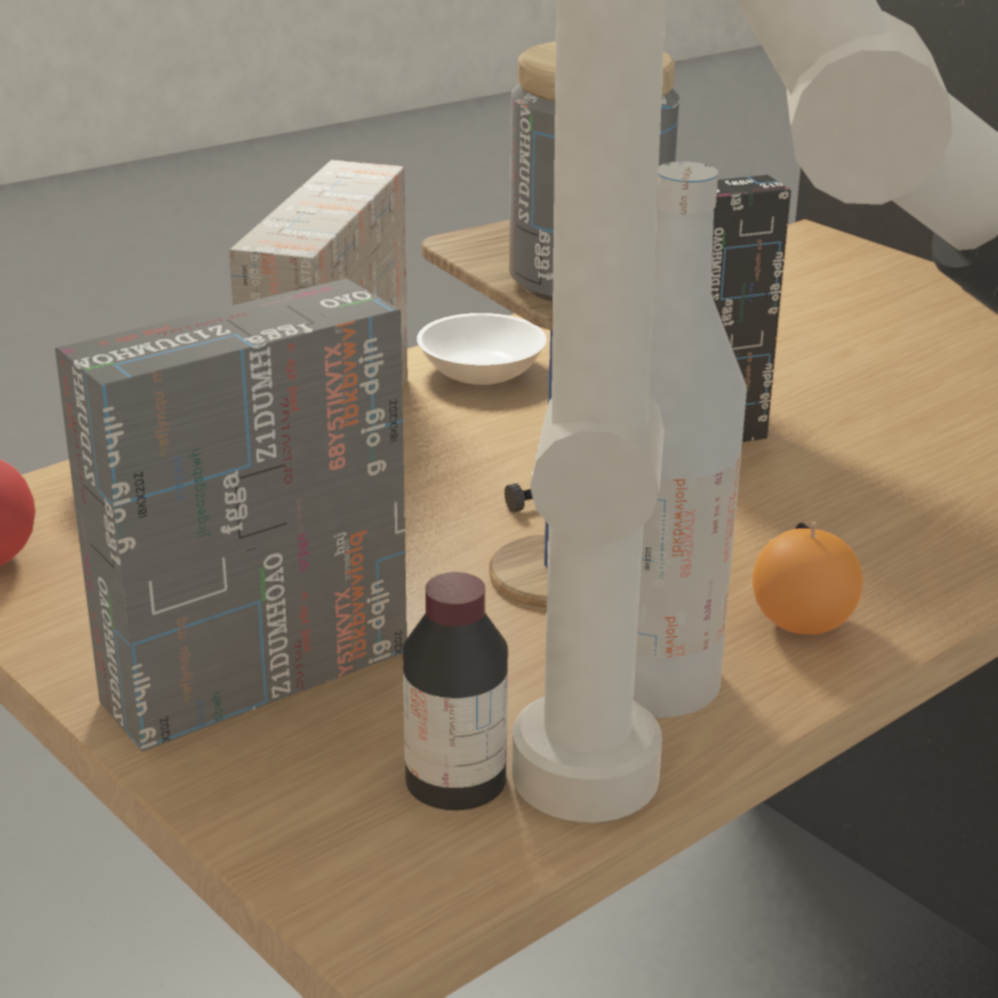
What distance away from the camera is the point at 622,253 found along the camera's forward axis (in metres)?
0.729

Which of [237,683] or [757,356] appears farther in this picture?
[757,356]

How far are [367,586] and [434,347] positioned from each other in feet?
1.405

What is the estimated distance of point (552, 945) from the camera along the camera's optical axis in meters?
1.788

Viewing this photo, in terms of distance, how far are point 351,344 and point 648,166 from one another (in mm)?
225

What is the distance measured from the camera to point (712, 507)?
88.5 cm

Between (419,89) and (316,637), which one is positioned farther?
(419,89)

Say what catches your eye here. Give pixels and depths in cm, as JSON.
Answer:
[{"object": "bowl", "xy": [481, 346], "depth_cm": 137.0}]

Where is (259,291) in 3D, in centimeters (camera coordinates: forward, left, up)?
(110.3, 15.6, 13.5)

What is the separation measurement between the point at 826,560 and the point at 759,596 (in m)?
0.046

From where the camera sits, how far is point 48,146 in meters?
4.001

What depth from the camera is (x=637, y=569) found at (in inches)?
32.22

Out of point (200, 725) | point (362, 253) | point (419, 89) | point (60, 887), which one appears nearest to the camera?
point (200, 725)

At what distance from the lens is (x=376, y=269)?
1217mm

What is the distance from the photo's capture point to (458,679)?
830 millimetres

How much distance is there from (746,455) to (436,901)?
514mm

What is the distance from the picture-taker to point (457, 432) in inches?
49.28

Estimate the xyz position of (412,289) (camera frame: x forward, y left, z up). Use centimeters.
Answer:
(341.6, 17.4, 42.1)
